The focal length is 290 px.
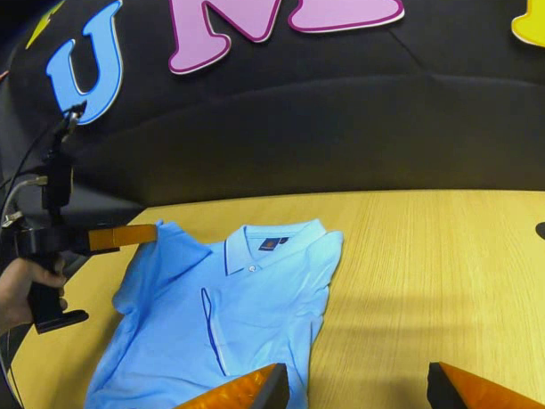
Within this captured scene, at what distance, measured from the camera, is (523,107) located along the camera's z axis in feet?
0.873

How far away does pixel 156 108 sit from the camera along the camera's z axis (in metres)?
0.489

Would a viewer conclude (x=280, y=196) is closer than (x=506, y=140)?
No

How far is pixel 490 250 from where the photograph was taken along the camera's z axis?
0.267 m

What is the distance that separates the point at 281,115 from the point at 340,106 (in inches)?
3.68

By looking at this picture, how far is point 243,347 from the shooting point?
266 mm

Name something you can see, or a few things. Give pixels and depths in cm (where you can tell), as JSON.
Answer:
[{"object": "light blue polo shirt", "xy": [210, 316], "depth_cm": 33.3}, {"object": "sleeve", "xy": [162, 249], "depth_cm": 40.4}, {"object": "cable", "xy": [1, 221]}, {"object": "wooden table", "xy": [496, 298], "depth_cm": 20.4}]

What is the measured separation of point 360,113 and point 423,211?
194 millimetres

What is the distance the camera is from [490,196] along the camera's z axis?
14.30 inches

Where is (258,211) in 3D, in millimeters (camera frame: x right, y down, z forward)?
(-27, 15, 549)

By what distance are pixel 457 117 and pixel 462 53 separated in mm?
112

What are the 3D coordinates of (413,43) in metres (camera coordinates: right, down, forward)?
(0.156, -0.246, 0.282)

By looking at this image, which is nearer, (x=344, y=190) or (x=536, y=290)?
(x=536, y=290)

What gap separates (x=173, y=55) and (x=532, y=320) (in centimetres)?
62.3

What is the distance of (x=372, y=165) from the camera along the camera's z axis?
0.447m

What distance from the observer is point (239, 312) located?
12.75 inches

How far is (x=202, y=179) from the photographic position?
61.3 centimetres

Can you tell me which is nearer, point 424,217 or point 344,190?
point 424,217
